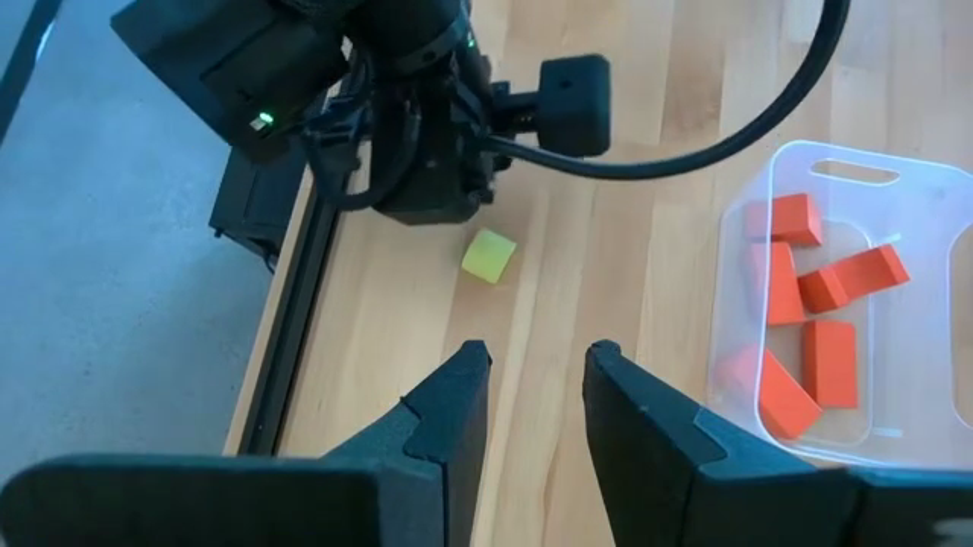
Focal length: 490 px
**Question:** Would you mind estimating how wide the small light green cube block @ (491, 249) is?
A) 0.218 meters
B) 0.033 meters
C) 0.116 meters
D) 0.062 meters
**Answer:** B)

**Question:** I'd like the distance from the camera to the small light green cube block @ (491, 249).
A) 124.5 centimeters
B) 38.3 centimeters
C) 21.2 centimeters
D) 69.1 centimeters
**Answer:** B)

